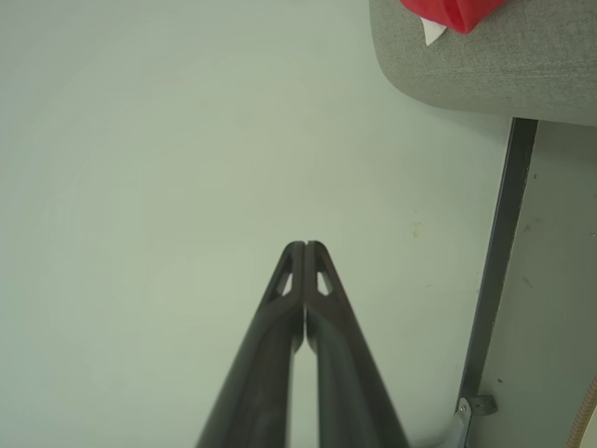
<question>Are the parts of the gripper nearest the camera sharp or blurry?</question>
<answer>They look blurry, while the tips are clearer.</answer>
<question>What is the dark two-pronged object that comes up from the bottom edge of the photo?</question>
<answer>It is the robot's gripper, with its two fingers close together.</answer>
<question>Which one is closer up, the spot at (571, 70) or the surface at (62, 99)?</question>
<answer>spot at (571, 70)</answer>
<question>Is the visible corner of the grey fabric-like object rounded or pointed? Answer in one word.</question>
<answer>Rounded</answer>
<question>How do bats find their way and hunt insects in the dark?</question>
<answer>Many bats use echolocation, making high-pitched calls and listening for the echoes.</answer>
